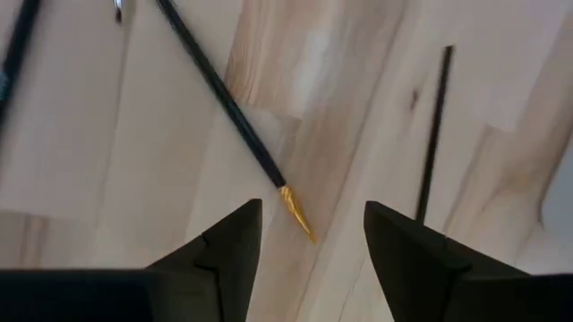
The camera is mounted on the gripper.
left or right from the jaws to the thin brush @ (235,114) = Left
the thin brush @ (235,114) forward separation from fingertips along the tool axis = 0.046 metres
